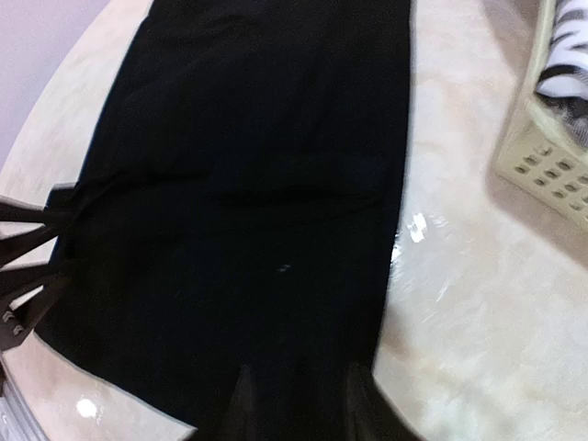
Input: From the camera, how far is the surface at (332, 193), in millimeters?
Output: About 196 mm.
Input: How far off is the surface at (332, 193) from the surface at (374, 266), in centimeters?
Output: About 5.3 cm.
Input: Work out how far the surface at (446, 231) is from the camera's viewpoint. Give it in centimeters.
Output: About 17.6 cm.
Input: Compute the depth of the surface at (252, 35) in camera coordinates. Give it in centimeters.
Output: About 24.5 cm.
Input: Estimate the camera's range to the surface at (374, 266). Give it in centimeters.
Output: About 18.0 cm.
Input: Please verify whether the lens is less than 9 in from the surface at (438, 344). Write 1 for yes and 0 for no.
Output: 1
